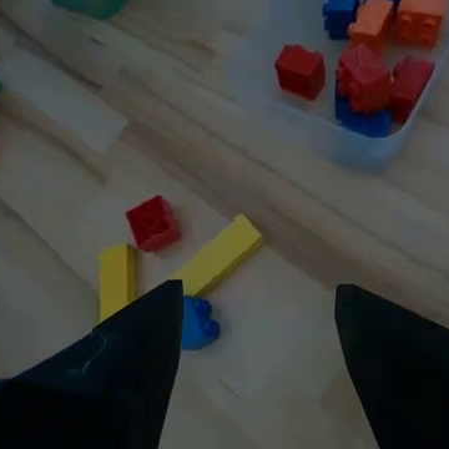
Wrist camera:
Across the image, toward the shorter yellow bar seen at (116, 277), which way does the long yellow plastic bar seen at (216, 253) need to go? Left or right? -> left
Horizontally in the image, is the shorter yellow bar seen at (116, 277) on the left or the right of the small blue plastic brick seen at (196, 321)? -> left
Which way does the small red square brick seen at (152, 223) need to move, left or right, to be horizontally centred in the photo? -> right
Does the small red square brick seen at (152, 223) have a width larger than 20 mm? (yes/no) -> yes
